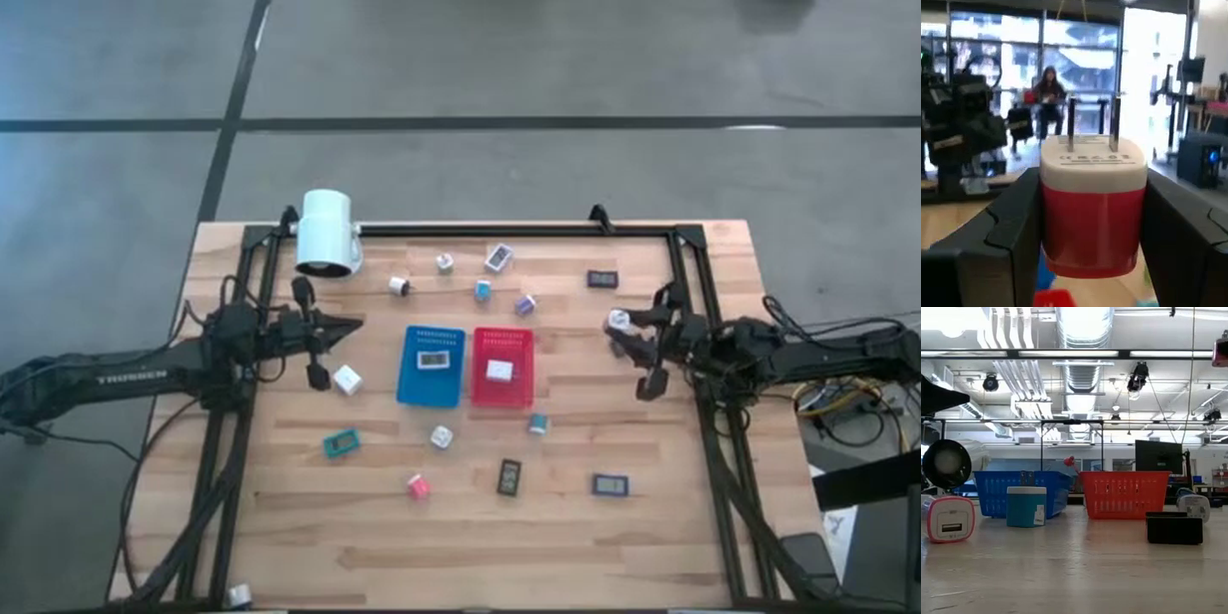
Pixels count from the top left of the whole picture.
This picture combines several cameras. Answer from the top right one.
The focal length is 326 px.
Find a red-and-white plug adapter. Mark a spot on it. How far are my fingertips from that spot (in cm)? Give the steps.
Where the fingertips would meet: pixel (1094, 184), depth ≈ 10.9 cm
Red-and-white plug adapter: pixel (1093, 205), depth ≈ 8.7 cm
Ahead = object depth - fingertip depth = 8.7 - 10.9 = -2.2 cm
Right of the fingertips ≈ -0.2 cm
Down from the fingertips ≈ 0.2 cm
Straight-line distance = √(ahead² + right² + down²) = √((-2.2)² + (-0.2)² + 0.2²) = 2.2 cm
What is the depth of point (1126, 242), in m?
0.091
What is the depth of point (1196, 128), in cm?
368.2
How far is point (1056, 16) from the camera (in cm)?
435.1
